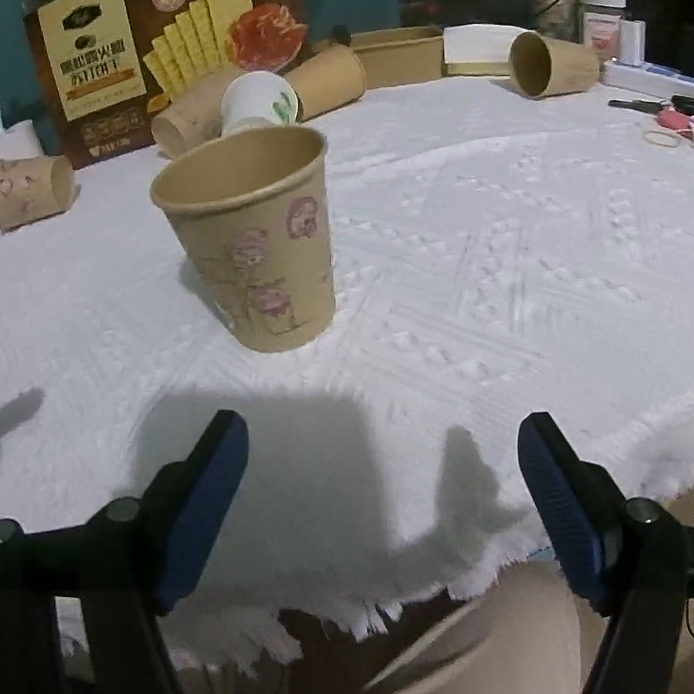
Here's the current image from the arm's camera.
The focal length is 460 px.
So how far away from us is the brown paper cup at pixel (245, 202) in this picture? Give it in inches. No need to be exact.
6 in
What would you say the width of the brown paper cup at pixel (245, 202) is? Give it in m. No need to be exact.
0.06 m
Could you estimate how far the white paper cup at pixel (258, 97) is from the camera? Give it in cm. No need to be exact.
35 cm
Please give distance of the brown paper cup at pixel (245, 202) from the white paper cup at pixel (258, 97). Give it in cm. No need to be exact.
25 cm
